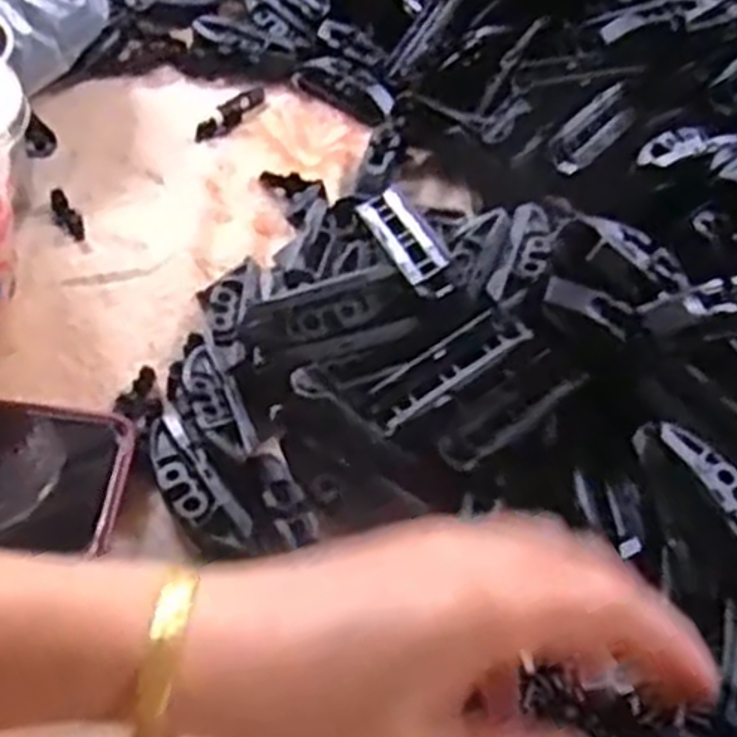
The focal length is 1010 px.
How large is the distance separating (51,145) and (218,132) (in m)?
0.09

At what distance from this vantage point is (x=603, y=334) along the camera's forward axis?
1.332 ft

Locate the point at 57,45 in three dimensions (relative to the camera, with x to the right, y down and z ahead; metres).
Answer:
(-0.166, -0.172, 0.531)

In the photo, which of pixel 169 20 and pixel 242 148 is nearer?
pixel 242 148

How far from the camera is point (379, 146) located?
0.55 metres

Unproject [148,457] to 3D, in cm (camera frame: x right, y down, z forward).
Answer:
(-8.5, 3.4, 38.9)

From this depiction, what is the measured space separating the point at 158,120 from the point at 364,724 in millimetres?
417

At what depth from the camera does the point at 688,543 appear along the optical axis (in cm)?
36.5

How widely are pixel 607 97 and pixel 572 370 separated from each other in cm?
18.1

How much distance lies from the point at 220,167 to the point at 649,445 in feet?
0.93

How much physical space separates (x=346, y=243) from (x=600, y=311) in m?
0.12

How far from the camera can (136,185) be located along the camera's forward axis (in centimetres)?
52.5

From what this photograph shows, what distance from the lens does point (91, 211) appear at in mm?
505

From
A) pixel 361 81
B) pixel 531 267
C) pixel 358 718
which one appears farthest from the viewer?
pixel 361 81

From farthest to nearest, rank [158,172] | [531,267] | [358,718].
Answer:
[158,172] → [531,267] → [358,718]

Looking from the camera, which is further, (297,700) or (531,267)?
(531,267)

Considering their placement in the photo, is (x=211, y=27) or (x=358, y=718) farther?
(x=211, y=27)

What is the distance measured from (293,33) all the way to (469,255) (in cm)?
27.2

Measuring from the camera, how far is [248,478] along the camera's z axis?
375 mm

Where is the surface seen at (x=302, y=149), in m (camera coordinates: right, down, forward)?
(-0.037, -0.122, 0.561)

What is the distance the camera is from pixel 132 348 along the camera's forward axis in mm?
444

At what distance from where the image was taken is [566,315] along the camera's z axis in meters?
0.41

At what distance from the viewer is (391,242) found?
427mm
